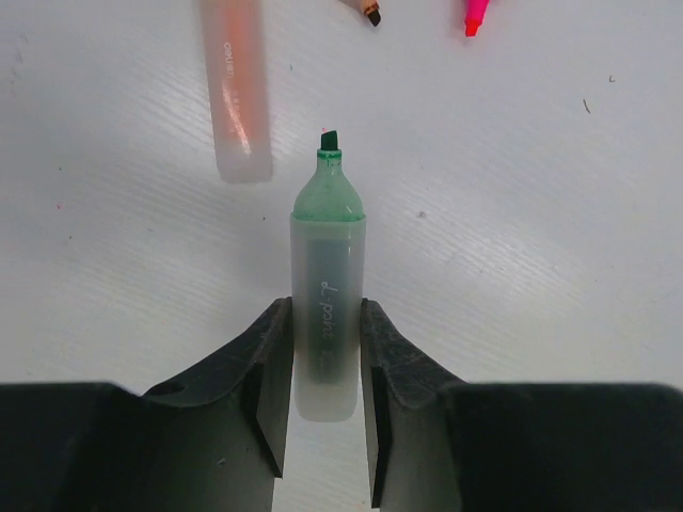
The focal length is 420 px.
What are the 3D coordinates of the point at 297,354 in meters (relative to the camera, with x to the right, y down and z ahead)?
(-0.016, 0.032, 0.144)

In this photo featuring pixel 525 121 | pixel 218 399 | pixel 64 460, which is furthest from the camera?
pixel 525 121

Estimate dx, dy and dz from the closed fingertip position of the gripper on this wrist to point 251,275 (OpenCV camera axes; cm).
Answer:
(-3.8, -1.0, 4.9)

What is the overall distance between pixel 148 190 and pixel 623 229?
24.1 cm

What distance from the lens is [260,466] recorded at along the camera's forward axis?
0.280 feet

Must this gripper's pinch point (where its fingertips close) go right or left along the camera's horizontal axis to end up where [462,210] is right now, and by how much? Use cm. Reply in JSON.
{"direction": "right", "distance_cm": 6.5}

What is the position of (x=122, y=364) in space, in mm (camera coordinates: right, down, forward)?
(-106, 49, 198)

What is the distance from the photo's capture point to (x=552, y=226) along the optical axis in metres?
0.217

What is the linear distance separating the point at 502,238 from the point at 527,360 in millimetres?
71

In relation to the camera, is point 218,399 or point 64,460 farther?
point 218,399

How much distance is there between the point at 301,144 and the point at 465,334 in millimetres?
128

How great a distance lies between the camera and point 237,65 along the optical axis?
177mm

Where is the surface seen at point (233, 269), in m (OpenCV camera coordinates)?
(-0.053, 0.003, 0.197)

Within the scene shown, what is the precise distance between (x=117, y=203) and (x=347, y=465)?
0.576 ft

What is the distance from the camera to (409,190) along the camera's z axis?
0.665ft

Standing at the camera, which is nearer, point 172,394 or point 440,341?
point 172,394

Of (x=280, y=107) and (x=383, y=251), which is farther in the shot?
(x=383, y=251)

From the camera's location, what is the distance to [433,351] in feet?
0.722

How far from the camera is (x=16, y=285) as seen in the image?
18.5 cm

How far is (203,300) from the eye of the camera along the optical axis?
0.198m

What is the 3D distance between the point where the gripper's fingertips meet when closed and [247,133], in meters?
0.089

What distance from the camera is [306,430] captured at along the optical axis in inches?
8.58

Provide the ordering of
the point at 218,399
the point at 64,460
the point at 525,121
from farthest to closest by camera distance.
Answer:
the point at 525,121 > the point at 218,399 > the point at 64,460

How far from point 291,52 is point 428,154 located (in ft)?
0.254

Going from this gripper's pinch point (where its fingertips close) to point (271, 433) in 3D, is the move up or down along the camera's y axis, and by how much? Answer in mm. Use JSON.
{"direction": "down", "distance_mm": 23}

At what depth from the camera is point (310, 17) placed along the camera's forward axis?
182 mm

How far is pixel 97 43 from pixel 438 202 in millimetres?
164
